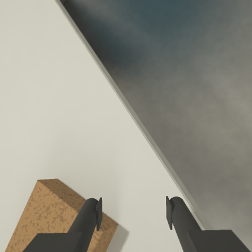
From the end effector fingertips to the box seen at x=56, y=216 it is 14.2 centimetres.
